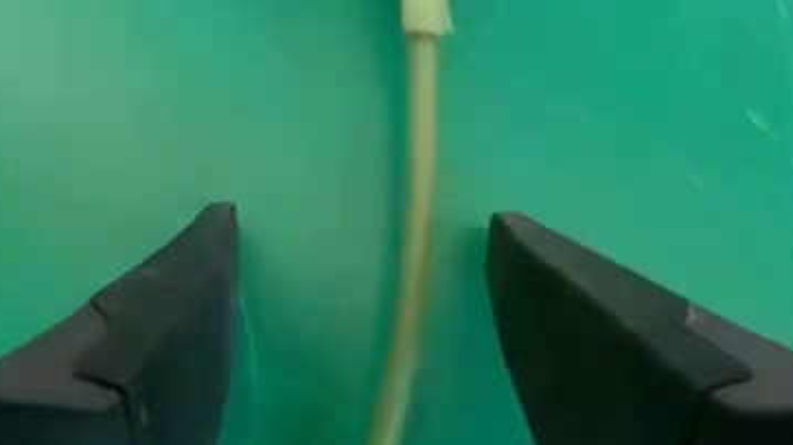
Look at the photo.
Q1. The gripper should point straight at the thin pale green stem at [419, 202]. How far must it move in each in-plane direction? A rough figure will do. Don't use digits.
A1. right: seven millimetres; up: nine millimetres

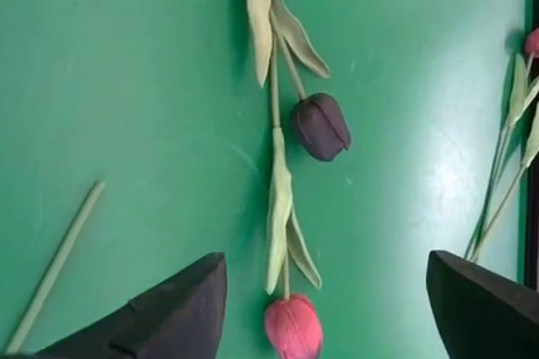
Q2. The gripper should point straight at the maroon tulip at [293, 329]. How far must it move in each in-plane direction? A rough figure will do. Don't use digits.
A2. left: eleven millimetres; down: one hundred nineteen millimetres

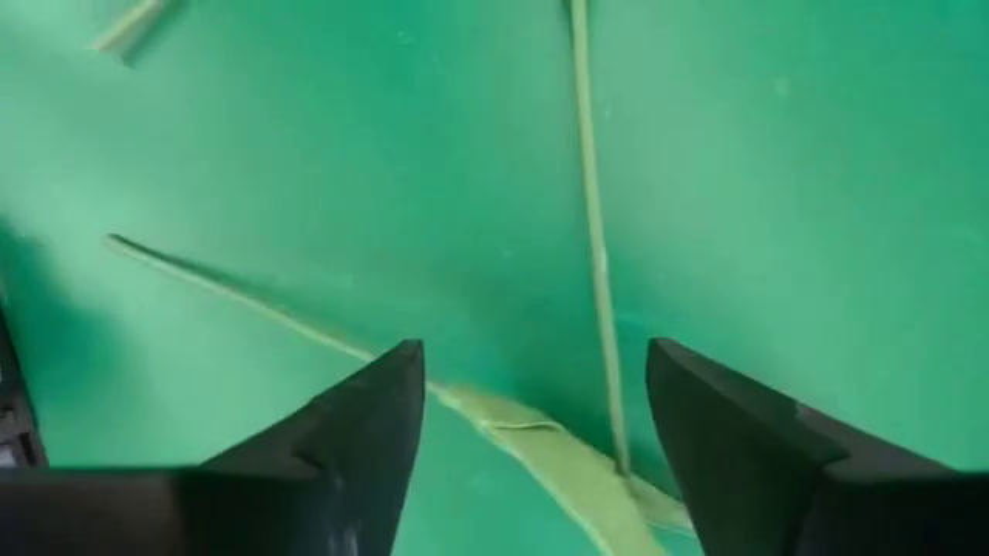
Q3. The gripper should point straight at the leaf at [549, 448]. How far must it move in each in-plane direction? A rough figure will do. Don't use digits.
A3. right: nine millimetres; down: sixty millimetres

